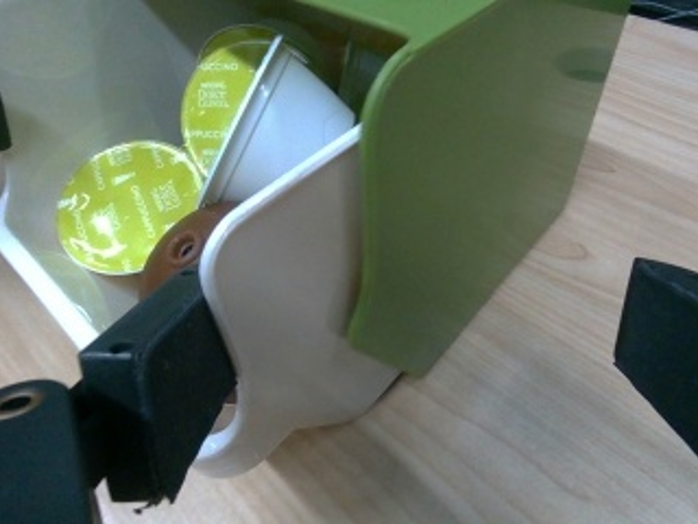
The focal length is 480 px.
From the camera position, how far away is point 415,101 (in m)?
0.087

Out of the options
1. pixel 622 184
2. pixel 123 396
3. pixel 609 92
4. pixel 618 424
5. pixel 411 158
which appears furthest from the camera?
pixel 609 92

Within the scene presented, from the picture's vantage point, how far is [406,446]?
16.3 centimetres

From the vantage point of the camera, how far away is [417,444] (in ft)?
0.535

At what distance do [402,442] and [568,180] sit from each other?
13.2 cm

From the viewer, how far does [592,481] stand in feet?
0.486

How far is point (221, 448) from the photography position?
0.343 ft

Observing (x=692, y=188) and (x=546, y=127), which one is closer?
(x=546, y=127)

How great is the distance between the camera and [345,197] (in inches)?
3.32

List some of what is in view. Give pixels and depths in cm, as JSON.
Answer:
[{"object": "white tray wall", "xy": [282, 317], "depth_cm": 9.1}]

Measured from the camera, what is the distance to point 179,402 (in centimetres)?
7.1

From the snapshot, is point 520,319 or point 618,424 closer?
point 618,424

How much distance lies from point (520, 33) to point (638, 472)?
0.140 meters

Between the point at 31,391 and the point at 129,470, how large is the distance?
0.016 metres

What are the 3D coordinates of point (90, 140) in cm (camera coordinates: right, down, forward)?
(-9.5, -4.5, 18.2)

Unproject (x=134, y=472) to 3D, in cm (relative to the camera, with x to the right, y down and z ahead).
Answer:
(-2.9, 2.9, 6.6)

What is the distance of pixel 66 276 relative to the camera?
165 mm

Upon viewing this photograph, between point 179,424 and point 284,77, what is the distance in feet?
0.344
